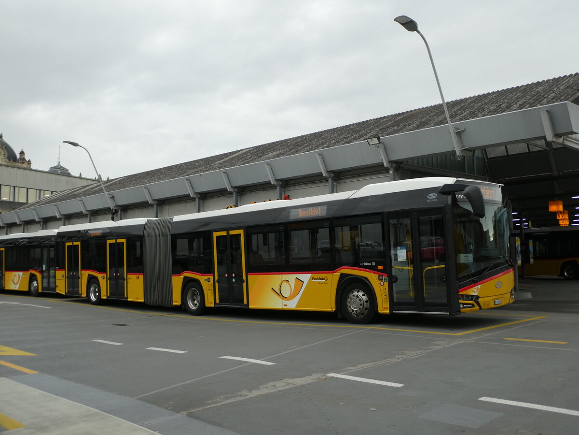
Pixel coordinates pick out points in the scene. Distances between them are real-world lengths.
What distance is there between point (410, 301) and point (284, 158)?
10.9 metres

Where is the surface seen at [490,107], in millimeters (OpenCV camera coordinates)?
(7441, -4055, 19906)

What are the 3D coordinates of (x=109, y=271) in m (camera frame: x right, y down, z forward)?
(-7.07, 2.13, 21.19)

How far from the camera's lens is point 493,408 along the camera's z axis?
575cm

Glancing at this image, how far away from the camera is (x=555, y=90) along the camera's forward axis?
19312 mm

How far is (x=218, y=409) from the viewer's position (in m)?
6.12

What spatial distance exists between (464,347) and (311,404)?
4281 mm

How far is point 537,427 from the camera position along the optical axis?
5074 millimetres

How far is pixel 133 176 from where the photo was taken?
142 ft

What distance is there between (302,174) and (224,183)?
4826 mm

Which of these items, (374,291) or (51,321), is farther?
(51,321)

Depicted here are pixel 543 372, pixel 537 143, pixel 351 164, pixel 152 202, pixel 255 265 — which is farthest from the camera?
pixel 152 202

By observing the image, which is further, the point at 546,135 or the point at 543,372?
the point at 546,135

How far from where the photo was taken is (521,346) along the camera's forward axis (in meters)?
9.34

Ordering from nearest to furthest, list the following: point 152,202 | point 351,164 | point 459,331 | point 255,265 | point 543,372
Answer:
point 543,372
point 459,331
point 255,265
point 351,164
point 152,202

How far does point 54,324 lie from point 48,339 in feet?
10.8

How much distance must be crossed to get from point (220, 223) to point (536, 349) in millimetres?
9976

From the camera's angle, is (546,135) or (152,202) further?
(152,202)

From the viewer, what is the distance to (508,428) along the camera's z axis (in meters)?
5.08

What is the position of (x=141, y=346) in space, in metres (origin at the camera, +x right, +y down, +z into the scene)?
(-3.04, 2.65, 11.09)

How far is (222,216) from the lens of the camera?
1655cm

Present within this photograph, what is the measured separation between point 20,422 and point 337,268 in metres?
8.72

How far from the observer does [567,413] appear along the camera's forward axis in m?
5.43
